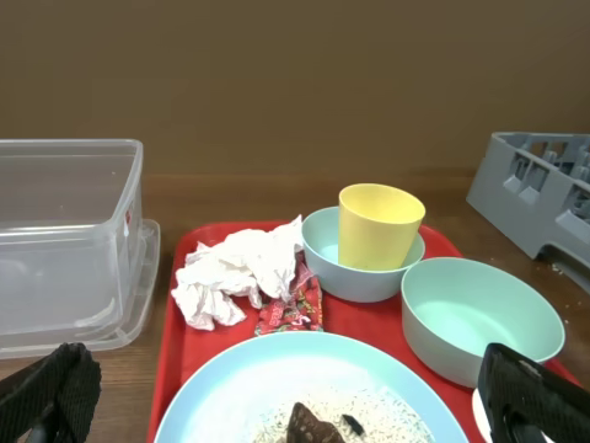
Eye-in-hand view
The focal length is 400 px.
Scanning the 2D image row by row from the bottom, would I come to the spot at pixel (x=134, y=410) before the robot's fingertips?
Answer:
Yes.
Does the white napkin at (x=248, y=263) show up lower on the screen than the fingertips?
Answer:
No.
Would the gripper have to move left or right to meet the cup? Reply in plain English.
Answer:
I'd say right.
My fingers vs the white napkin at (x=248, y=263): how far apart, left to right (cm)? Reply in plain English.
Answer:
Close to 3.7 cm to the left.
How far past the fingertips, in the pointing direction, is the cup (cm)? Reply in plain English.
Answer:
Still 22.6 cm.
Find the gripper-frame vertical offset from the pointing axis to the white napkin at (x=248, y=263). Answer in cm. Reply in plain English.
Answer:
The gripper should go 12.2 cm down.
